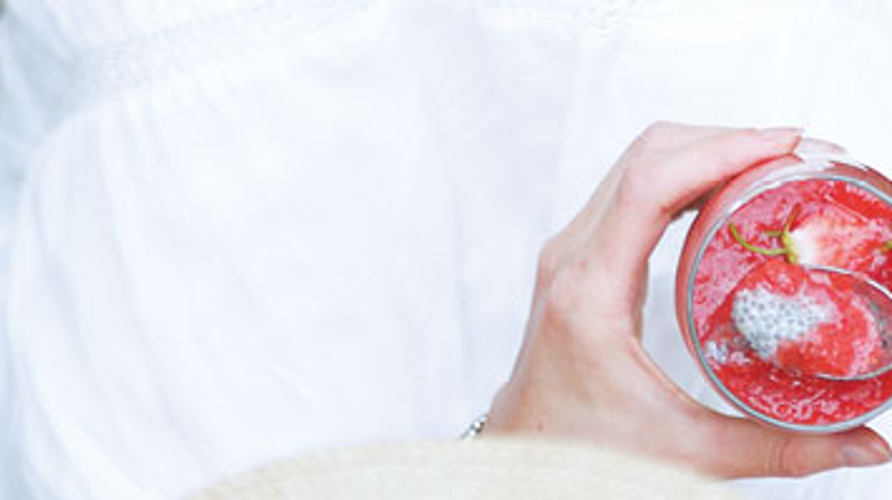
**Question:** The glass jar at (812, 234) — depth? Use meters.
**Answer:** I'd estimate 0.80 m.

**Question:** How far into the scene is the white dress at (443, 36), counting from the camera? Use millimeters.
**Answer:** The camera is 976 mm from the white dress at (443, 36).

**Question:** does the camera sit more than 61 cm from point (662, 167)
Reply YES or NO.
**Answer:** YES

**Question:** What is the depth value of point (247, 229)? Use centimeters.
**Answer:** 94 cm or so.

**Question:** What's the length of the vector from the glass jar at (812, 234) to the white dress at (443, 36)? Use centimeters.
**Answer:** They're about 23 cm apart.

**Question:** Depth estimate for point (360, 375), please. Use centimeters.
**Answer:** About 95 cm.

